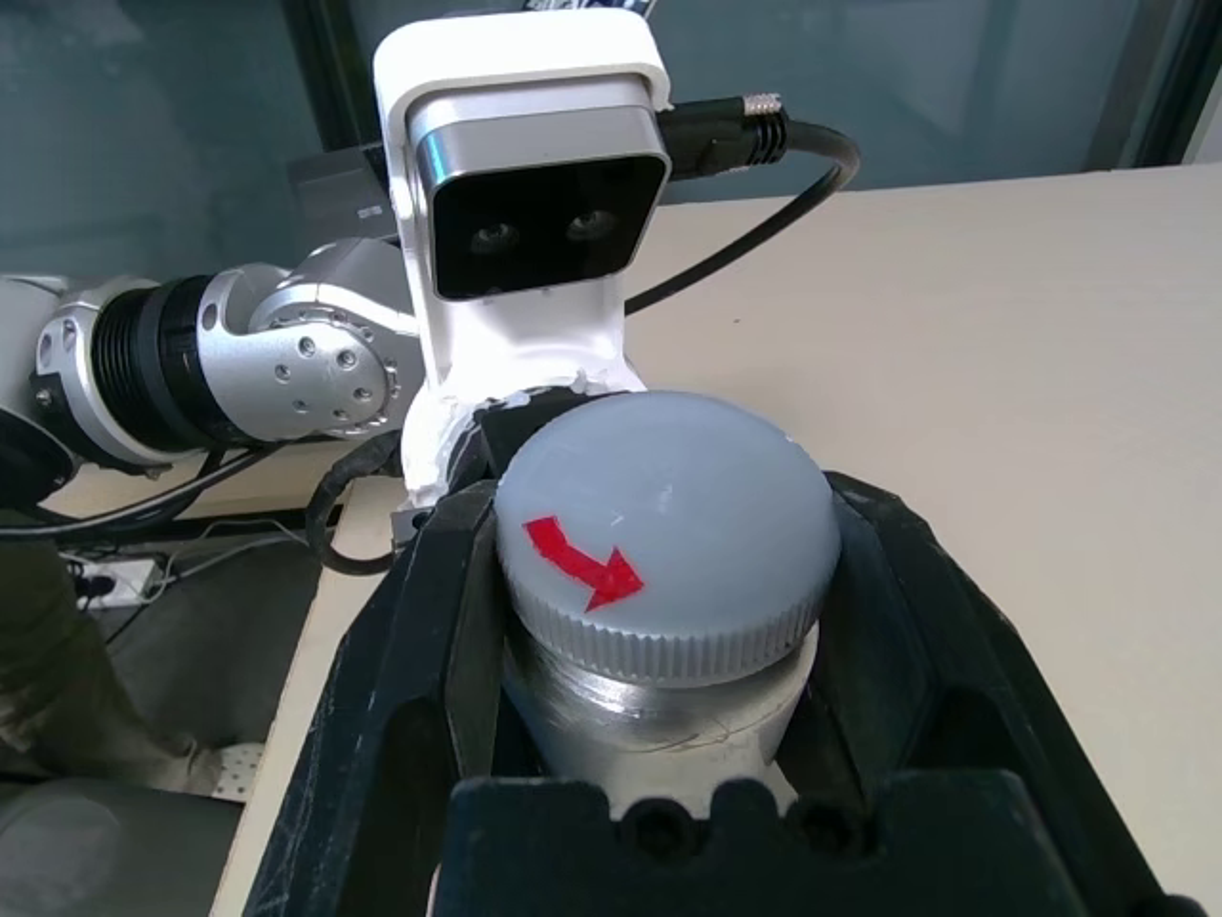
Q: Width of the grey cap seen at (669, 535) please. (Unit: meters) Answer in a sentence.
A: The span of the grey cap seen at (669, 535) from edge to edge is 0.050 m.
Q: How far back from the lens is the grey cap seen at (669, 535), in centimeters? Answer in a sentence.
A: Along the camera's viewing axis, the grey cap seen at (669, 535) is 11.0 cm out.
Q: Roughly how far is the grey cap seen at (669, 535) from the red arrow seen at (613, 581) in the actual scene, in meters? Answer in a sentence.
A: The real-world distance between the grey cap seen at (669, 535) and the red arrow seen at (613, 581) is approximately 0.011 m.
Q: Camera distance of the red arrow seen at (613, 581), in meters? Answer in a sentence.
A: Seen from the camera, the red arrow seen at (613, 581) lies at a depth of 0.108 m.
